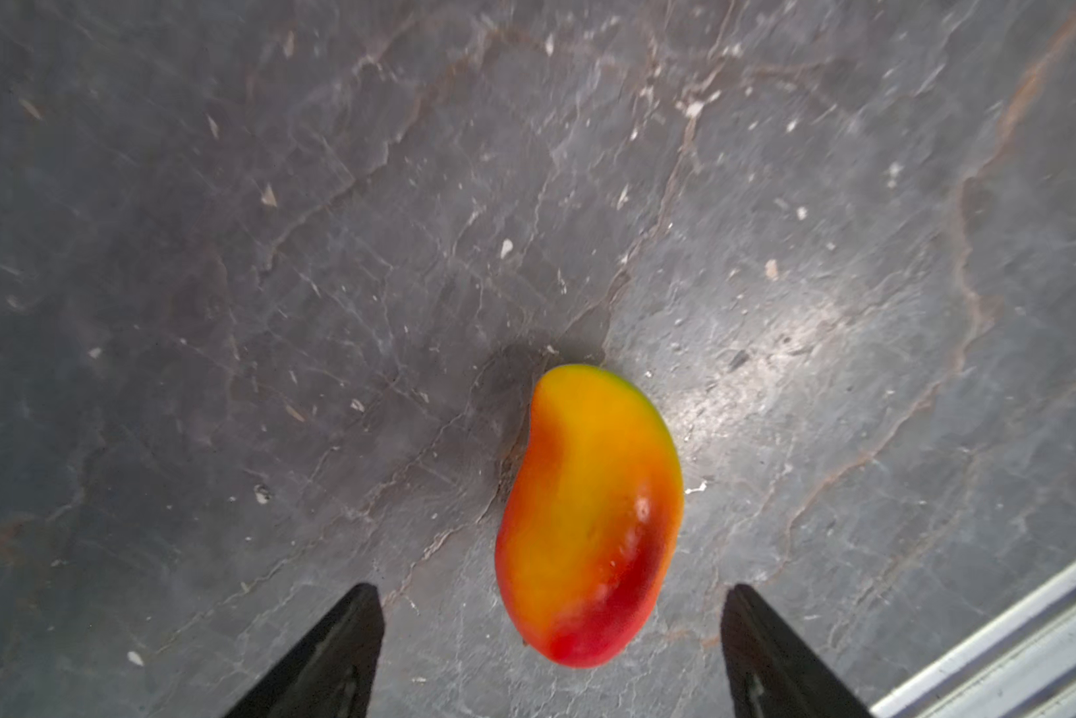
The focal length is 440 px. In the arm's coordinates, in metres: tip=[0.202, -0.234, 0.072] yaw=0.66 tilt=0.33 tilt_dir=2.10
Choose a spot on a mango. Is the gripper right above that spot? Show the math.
Mango: at (590, 523)
Going straight down, the gripper lands at: (540, 553)
Offset right in the image ≈ 0.013 m
Offset up in the image ≈ 0.009 m
Image right, in the arm's axes = (cos(yaw), sin(yaw)) = (cos(0.66), sin(0.66)) = (0.790, 0.613)
Image up, in the arm's axes = (-sin(yaw), cos(yaw)) = (-0.613, 0.790)
Move = offset right × image right + offset up × image up = 0.013 × (0.790, 0.613) + 0.009 × (-0.613, 0.790) = (0.005, 0.015) m
Goal = tip + move = (0.202, -0.234) + (0.005, 0.015) = (0.207, -0.219) m
Distance to move = √(0.005² + 0.015²) = 0.016 m
Lined up (within 0.02 m)? 0.016 < 0.02, so yes
